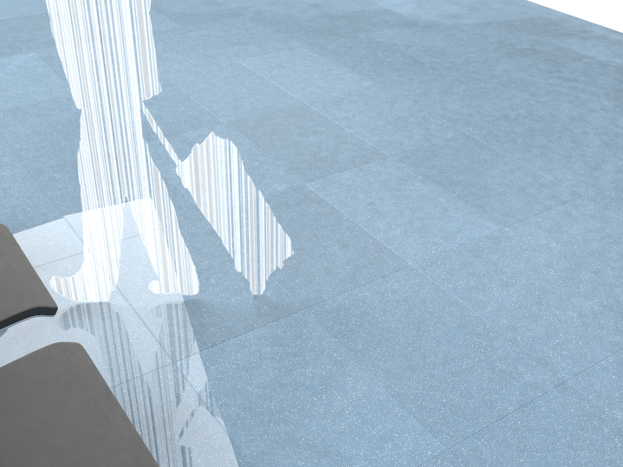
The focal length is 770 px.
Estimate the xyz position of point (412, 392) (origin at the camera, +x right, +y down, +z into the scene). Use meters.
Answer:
(0.31, 0.48, 2.35)

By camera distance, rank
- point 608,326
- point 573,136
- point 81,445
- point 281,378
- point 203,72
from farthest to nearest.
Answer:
point 203,72 → point 573,136 → point 608,326 → point 281,378 → point 81,445

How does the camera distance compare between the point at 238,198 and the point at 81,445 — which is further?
the point at 238,198

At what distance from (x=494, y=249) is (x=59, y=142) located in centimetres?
210

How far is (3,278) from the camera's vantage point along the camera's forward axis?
6.90 feet

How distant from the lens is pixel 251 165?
3.54m

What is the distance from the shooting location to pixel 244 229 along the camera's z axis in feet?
8.47

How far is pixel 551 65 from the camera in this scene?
4.73 metres

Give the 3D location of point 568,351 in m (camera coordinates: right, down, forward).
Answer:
(0.85, 0.39, 2.52)

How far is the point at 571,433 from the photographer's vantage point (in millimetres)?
2224

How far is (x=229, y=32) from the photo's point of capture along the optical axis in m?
5.09

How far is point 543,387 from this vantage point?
238 centimetres

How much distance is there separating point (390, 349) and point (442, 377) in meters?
0.20

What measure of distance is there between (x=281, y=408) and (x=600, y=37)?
158 inches

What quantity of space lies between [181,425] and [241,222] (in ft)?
2.30

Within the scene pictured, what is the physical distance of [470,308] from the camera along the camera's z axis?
2.70 metres

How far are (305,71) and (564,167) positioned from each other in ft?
5.49

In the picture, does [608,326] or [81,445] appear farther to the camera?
[608,326]

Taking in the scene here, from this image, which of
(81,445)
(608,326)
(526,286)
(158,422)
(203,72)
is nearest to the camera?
(81,445)

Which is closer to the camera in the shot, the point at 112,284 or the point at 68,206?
the point at 112,284

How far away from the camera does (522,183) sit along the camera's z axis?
3.47 meters

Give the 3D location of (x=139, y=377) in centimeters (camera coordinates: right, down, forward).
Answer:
(-53, 44, 238)

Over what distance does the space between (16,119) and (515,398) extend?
285 centimetres
